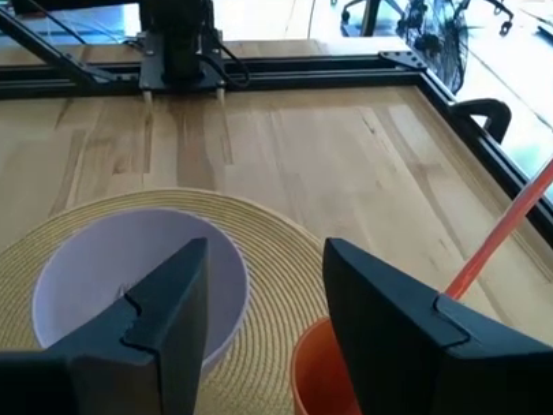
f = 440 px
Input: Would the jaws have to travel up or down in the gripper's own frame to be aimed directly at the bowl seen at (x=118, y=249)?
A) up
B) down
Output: B
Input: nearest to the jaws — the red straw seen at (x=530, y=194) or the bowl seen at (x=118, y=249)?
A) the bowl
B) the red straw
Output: B
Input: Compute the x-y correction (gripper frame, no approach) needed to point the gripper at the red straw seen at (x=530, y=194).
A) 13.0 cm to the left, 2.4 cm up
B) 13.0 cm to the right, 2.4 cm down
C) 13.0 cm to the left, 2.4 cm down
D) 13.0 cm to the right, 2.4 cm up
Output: B
